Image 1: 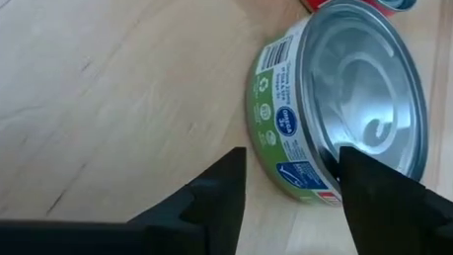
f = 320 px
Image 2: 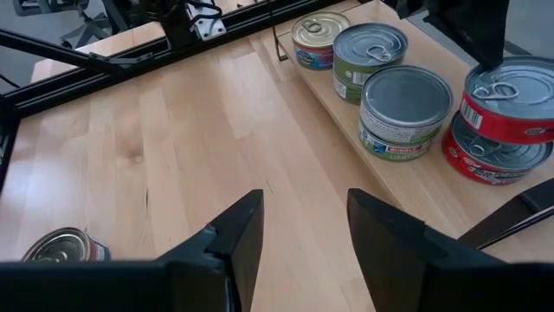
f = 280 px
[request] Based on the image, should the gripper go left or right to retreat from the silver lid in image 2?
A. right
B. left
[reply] B. left
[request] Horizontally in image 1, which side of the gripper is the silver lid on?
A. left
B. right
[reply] B. right
